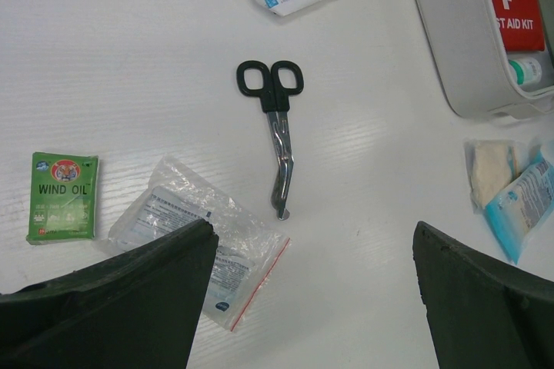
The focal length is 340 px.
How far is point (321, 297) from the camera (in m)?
0.309
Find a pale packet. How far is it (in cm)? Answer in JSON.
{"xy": [491, 165], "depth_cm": 41.7}
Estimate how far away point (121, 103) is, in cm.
25.0
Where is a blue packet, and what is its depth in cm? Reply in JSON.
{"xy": [531, 192], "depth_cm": 43.9}
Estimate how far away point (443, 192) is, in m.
0.391
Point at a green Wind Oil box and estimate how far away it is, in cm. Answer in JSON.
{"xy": [63, 196], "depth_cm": 21.4}
